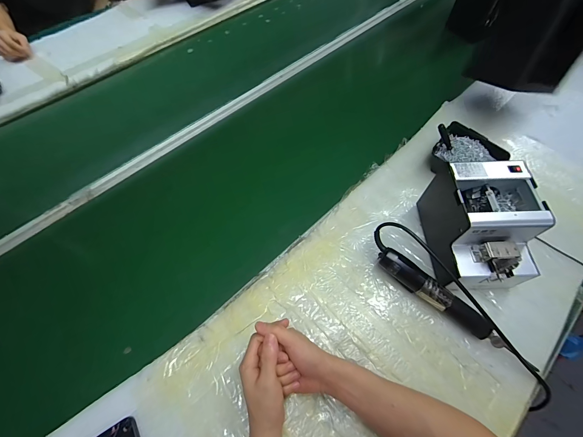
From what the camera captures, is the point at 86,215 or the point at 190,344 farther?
the point at 86,215

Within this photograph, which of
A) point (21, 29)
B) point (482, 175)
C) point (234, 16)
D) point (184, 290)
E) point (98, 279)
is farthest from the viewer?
point (21, 29)

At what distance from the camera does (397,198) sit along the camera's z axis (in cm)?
60.9

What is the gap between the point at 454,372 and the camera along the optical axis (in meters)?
0.442

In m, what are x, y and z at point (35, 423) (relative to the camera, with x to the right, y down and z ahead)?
(-0.445, 0.356, 0.491)

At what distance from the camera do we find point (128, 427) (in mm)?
404

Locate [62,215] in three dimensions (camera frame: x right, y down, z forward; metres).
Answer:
(-0.499, -0.006, 0.615)

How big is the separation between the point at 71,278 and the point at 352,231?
0.602m

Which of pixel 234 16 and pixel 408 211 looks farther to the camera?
pixel 234 16

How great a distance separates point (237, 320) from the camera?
0.489 m

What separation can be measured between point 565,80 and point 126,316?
1205mm

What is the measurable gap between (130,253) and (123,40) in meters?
0.839

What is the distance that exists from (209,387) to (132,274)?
1.270 ft

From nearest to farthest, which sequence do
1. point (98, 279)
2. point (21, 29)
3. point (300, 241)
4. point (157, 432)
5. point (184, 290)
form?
point (157, 432) → point (300, 241) → point (98, 279) → point (184, 290) → point (21, 29)

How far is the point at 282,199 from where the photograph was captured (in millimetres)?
806

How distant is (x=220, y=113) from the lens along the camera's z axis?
2.496ft

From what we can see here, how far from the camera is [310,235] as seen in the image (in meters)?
0.571

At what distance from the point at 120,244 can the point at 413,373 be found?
2.206 ft

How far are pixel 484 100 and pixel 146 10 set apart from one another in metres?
1.256

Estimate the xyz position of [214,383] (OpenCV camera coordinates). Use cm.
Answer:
(-12.0, 25.7, 43.9)

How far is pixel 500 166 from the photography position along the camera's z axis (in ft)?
1.519

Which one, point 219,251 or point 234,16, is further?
point 234,16

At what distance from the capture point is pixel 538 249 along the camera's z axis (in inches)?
21.03
